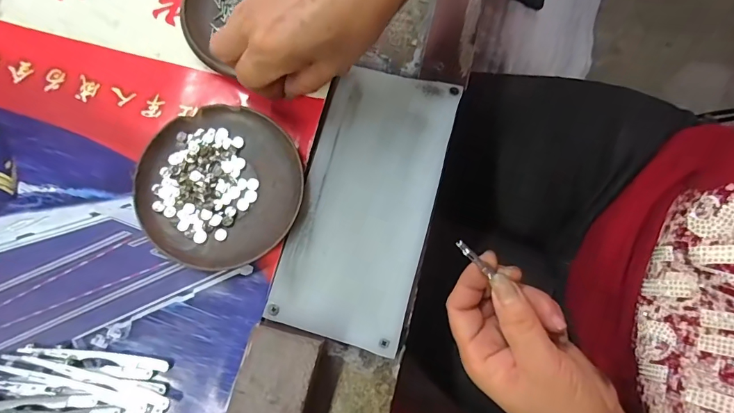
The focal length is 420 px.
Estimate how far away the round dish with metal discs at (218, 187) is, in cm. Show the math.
Edges: (133, 187), (304, 187)
Actual size ≈ 12.3 cm
Apparent size = 304 - 133 = 171 px
Distance = focal length * actual size / apparent size = 420 * 12.3 / 171 = 30.2 cm
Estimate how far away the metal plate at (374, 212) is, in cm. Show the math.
Edges: (406, 78), (328, 338)
Actual size ≈ 19.7 cm
Apparent size = sqrt((406 - 328)^2 + (338 - 78)^2) = 271 px
Distance = focal length * actual size / apparent size = 420 * 19.7 / 271 = 30.5 cm
